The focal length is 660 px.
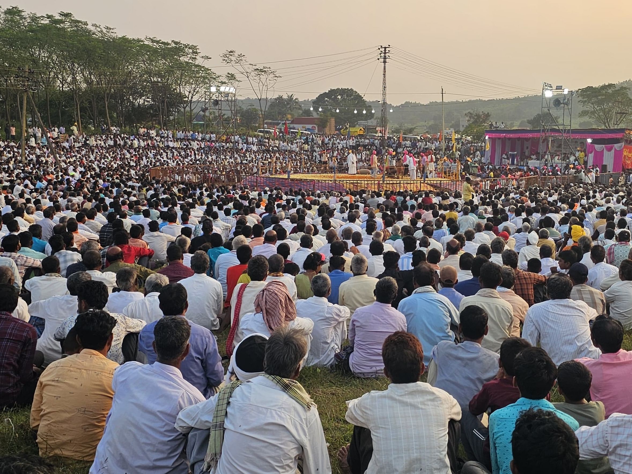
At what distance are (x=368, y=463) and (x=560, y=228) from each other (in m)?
8.49

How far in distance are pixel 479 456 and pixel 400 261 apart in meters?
4.31

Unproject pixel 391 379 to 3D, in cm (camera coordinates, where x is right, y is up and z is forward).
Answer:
(38, -71, 327)

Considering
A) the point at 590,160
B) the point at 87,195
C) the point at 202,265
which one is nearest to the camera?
the point at 202,265

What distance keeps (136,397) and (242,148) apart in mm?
40871

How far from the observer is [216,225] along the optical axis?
37.5 ft

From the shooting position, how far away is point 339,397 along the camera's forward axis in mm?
5355

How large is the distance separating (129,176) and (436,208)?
13.7m

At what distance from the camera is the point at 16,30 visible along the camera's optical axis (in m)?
45.9

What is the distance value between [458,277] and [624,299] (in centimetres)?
173

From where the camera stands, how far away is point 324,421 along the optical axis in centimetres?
493

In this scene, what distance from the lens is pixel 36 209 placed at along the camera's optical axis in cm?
1266

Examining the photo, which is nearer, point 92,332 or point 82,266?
point 92,332

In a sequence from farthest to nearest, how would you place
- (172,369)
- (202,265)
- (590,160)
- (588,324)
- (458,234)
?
1. (590,160)
2. (458,234)
3. (202,265)
4. (588,324)
5. (172,369)

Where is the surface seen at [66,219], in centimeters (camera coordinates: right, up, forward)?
(-346, 24, 980)

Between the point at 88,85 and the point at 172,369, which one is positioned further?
the point at 88,85

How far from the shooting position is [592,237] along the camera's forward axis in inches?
399

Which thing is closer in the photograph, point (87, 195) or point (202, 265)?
point (202, 265)

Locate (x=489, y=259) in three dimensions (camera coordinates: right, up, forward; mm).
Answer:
(1928, -246, 7155)

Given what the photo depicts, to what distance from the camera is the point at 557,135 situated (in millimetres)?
36100

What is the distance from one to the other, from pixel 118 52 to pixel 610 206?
44.5 metres

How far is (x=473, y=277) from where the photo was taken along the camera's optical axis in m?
6.66

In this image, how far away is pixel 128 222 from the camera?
425 inches
